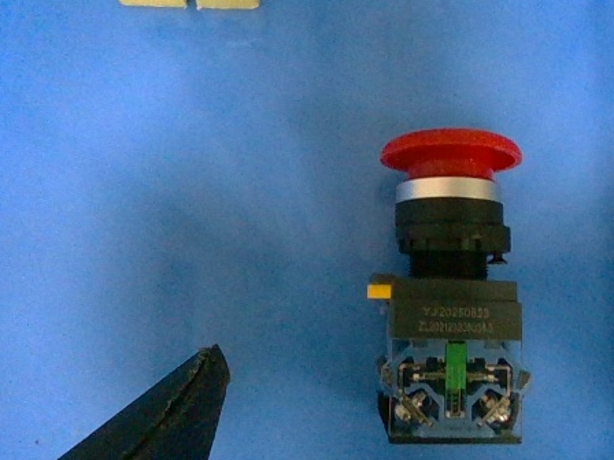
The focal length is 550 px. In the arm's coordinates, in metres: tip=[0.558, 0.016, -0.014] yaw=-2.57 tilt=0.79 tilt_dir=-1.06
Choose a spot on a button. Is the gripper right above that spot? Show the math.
Button: pixel (450, 297)
Going straight down, the gripper lands at: (418, 359)
Error right in the image ≈ 0.006 m
Error up in the image ≈ 0.014 m
Image right, in the arm's axes = (cos(yaw), sin(yaw)) = (cos(-2.57), sin(-2.57)) = (-0.841, -0.541)
Image up, in the arm's axes = (-sin(yaw), cos(yaw)) = (0.541, -0.841)
Move = error right × image right + error up × image up = 0.006 × (-0.841, -0.541) + 0.014 × (0.541, -0.841) = (0.003, -0.015) m
New position = tip + move = (0.558, 0.016) + (0.003, -0.015) = (0.561, 0.001) m
Distance to move = √(0.003² + (-0.015)²) = 0.015 m
Lined up (within 0.02 m)? 0.015 < 0.02, so yes
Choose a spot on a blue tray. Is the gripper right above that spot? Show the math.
Blue tray: pixel (118, 243)
Going straight down, the gripper lands at: (418, 359)
Error right in the image ≈ -0.085 m
Error up in the image ≈ 0.032 m
Image right, in the arm's axes = (cos(yaw), sin(yaw)) = (cos(-2.57), sin(-2.57)) = (-0.841, -0.541)
Image up, in the arm's axes = (-sin(yaw), cos(yaw)) = (0.541, -0.841)
Move = error right × image right + error up × image up = -0.085 × (-0.841, -0.541) + 0.032 × (0.541, -0.841) = (0.089, 0.019) m
New position = tip + move = (0.558, 0.016) + (0.089, 0.019) = (0.647, 0.035) m
Distance to move = √(0.089² + 0.019²) = 0.091 m
Lined up (within 0.02 m)? 0.091 ≥ 0.02, so no
